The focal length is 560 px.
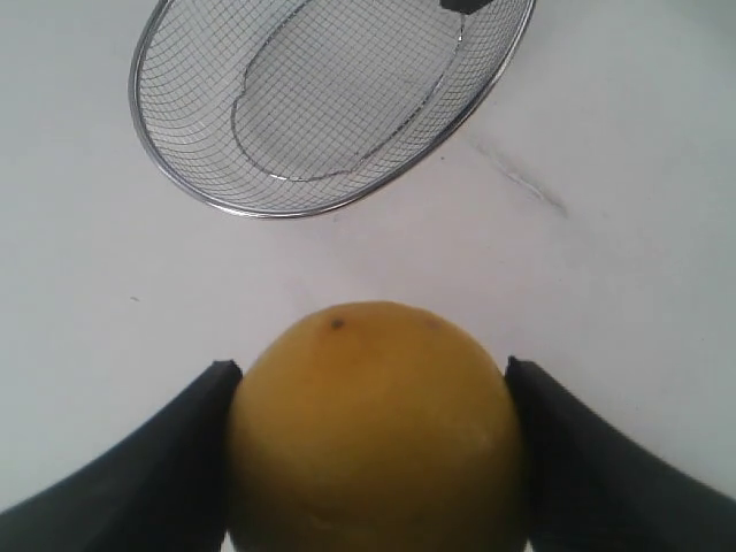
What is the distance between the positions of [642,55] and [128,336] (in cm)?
41.8

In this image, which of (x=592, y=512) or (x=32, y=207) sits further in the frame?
(x=32, y=207)

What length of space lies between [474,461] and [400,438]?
0.041 ft

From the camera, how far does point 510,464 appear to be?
0.310ft

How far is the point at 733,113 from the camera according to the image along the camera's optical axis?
40.9 cm

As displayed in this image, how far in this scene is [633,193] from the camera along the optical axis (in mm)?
394

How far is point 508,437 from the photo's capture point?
9.6 centimetres

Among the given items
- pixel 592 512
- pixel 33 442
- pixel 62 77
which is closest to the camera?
pixel 592 512

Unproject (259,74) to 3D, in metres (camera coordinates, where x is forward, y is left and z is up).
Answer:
(0.421, 0.079, 0.131)

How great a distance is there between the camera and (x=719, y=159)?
0.398 meters

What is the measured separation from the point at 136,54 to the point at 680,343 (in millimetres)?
389

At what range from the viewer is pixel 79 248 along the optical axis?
0.400m

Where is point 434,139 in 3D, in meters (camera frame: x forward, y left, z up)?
(0.342, -0.041, 0.067)

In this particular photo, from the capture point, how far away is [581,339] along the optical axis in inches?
14.31

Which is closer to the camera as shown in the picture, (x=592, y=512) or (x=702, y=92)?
(x=592, y=512)

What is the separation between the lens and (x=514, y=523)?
0.309ft

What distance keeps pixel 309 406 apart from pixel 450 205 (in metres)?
0.319
